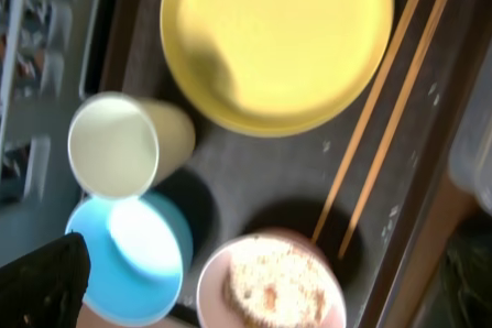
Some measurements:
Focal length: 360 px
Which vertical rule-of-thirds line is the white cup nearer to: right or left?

Left.

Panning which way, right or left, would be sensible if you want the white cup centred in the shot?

Left.

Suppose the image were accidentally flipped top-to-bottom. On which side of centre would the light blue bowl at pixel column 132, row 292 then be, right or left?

Left.

